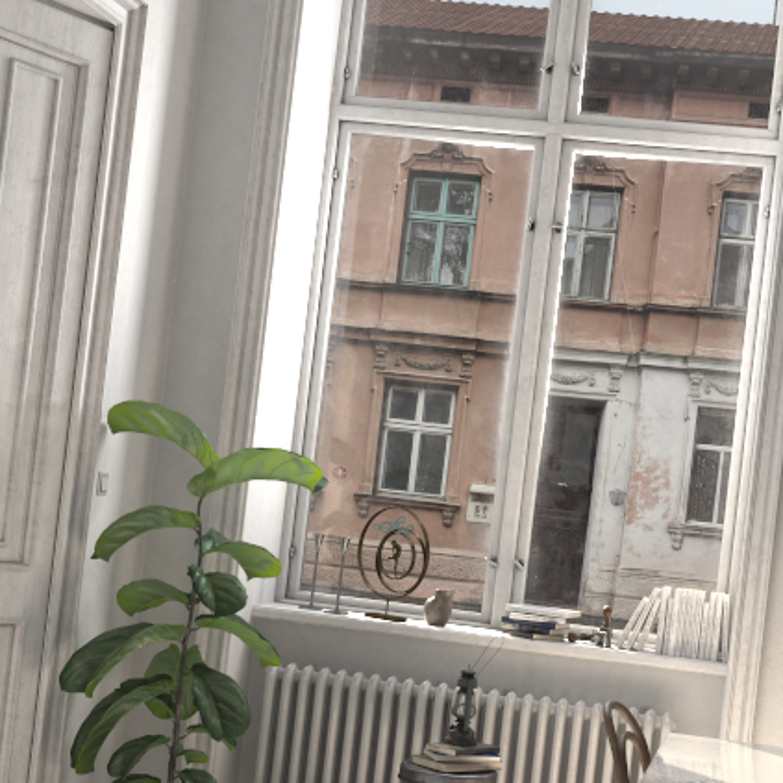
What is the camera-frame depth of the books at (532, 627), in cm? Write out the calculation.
Opposite edges: (504, 627), (560, 631)
Physical span across the view ≈ 20.9 cm
Span in pixels = sqrt((560 - 504)^2 + (631 - 627)^2) = 56 px
Focal length ≈ 1640 px
Depth = focal length * physical span / span in pixels = 1640 * 20.9 / 56 = 612.1 cm
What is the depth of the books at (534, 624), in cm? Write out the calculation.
Opposite edges: (501, 622), (558, 626)
Physical span across the view ≈ 21.4 cm
Span in pixels = sqrt((558 - 501)^2 + (626 - 622)^2) = 57 px
Depth = focal length * physical span / span in pixels = 1640 * 21.4 / 57 = 615.7 cm
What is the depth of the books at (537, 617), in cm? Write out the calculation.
Opposite edges: (506, 614), (567, 617)
Physical span across the view ≈ 22.8 cm
Span in pixels = sqrt((567 - 506)^2 + (617 - 614)^2) = 61 px
Depth = focal length * physical span / span in pixels = 1640 * 22.8 / 61 = 613.0 cm
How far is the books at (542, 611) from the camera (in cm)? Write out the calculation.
Opposite edges: (505, 608), (581, 616)
Physical span across the view ≈ 28.5 cm
Span in pixels = sqrt((581 - 505)^2 + (616 - 608)^2) = 76 px
Depth = focal length * physical span / span in pixels = 1640 * 28.5 / 76 = 615.0 cm
